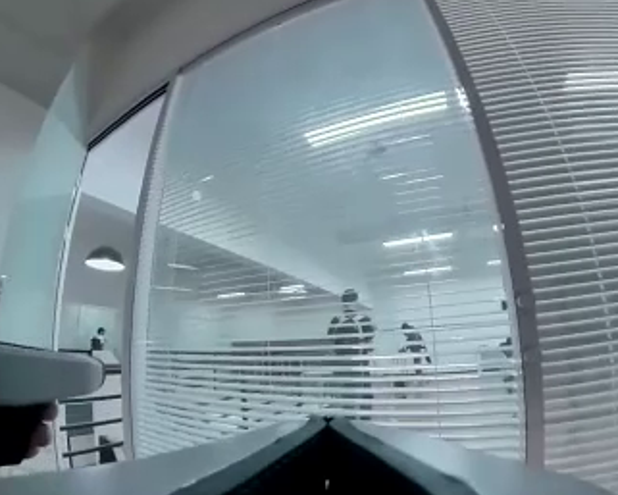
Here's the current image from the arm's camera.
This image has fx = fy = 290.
How far does the point at (561,415) lie from the point of view of this shot?
Answer:
13.5 inches
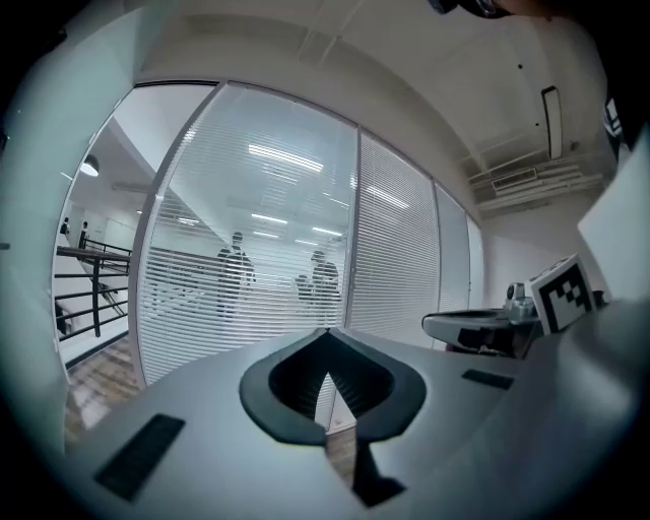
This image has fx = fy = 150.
How far does the point at (438,272) lie from the point of view of this shot?
Answer:
38.8 inches
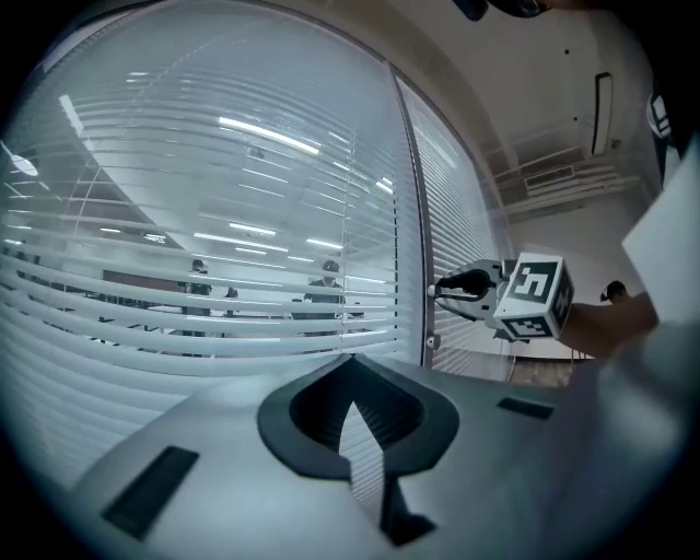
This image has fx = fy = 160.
How far does the point at (419,270) lie from the point of view of this shot?
Answer:
12.1 inches
